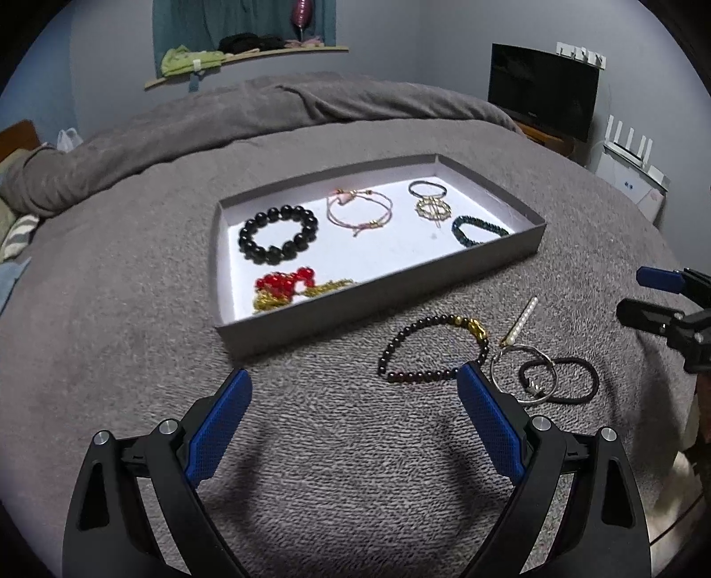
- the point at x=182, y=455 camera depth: 5.7 cm
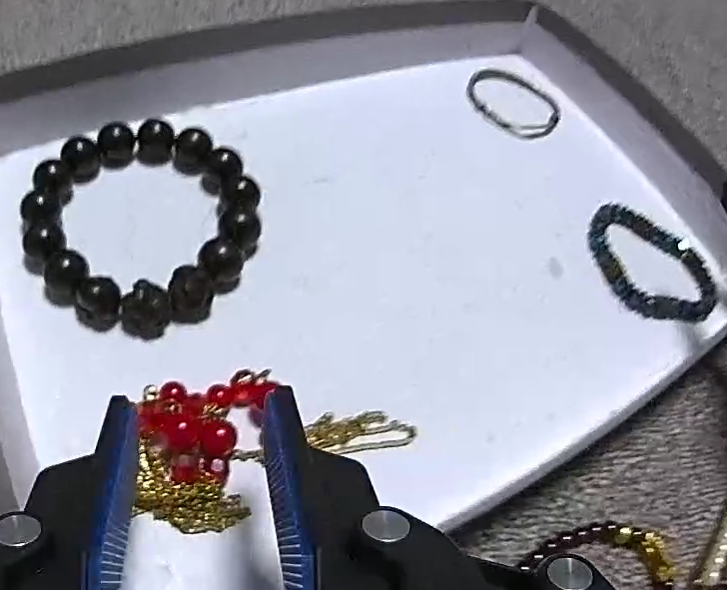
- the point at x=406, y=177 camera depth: 24.1 cm
